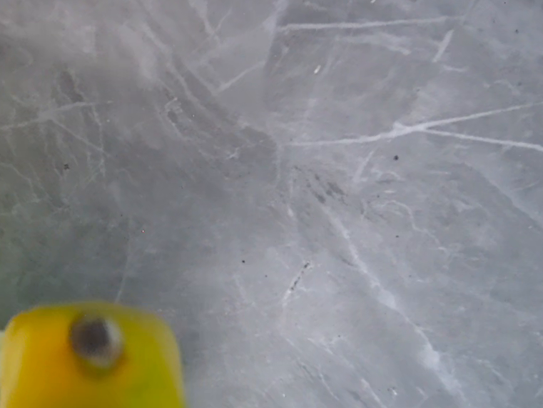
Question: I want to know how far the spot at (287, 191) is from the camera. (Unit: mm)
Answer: The depth of the spot at (287, 191) is 197mm.

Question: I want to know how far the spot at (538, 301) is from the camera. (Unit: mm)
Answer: The depth of the spot at (538, 301) is 278mm.

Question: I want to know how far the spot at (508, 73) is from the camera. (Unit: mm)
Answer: The depth of the spot at (508, 73) is 226mm.

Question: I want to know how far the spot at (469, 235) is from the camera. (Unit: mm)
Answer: The depth of the spot at (469, 235) is 246mm.

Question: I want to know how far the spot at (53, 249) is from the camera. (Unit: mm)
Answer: The depth of the spot at (53, 249) is 158mm.

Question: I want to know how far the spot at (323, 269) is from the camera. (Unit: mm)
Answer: The depth of the spot at (323, 269) is 216mm.

